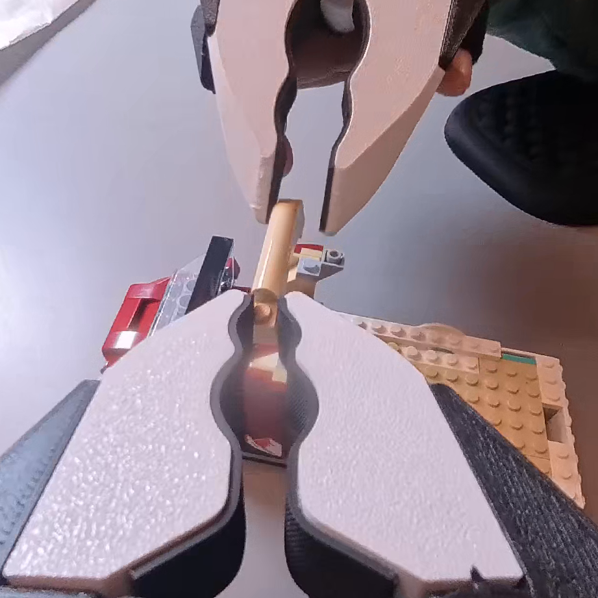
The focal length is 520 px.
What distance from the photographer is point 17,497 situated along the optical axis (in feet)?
0.227

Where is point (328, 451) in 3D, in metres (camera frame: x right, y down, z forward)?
(0.004, 0.024, 0.080)

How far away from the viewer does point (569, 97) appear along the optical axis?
1.218 feet

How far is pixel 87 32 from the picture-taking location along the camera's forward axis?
0.405 m

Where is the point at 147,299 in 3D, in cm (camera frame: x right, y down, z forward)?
(-5.8, 0.1, 19.5)

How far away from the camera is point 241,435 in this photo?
0.190m

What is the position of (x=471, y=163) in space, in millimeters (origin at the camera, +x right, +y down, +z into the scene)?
(105, -81, 337)

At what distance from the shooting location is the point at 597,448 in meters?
0.222

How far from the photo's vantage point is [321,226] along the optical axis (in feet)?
0.539

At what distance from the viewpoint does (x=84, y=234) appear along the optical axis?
0.880 ft

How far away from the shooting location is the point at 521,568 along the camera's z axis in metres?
0.065

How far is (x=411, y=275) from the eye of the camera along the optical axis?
27.6 cm
